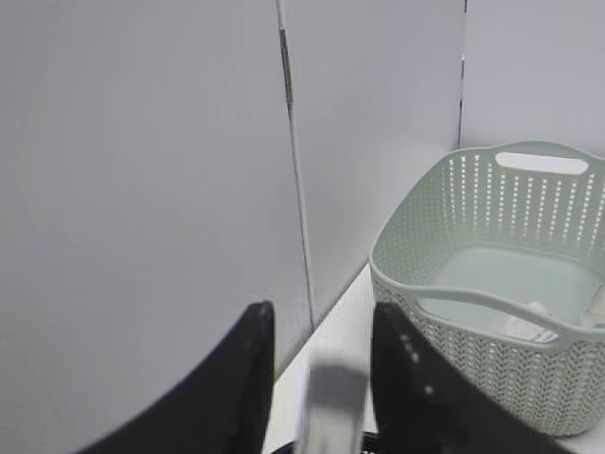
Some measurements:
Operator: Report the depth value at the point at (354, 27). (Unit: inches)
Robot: About 14 inches
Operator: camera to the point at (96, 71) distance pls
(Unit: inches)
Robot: About 7 inches
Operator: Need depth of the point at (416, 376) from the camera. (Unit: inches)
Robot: About 3 inches
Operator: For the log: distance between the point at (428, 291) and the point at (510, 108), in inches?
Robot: About 17 inches
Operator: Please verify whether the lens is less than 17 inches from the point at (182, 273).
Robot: Yes
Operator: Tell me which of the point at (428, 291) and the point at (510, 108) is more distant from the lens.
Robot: The point at (510, 108)
